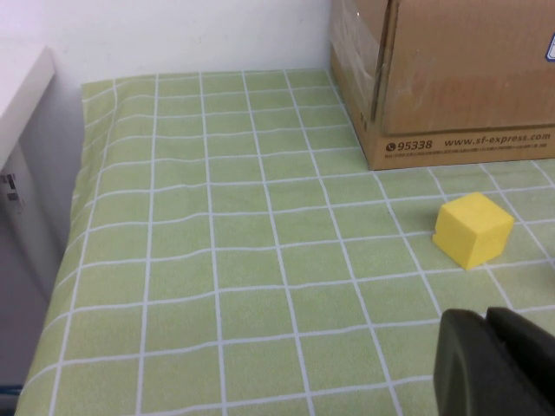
will need to grip the yellow cube, how wide is it
I need it in cm. Just the number. 5.7
What is the distance between the camera and the yellow cube (cm)? Just the number. 36.4
How far from the brown box @ (446, 81) is the yellow cube @ (473, 225) (cm)? Just the number. 12.1
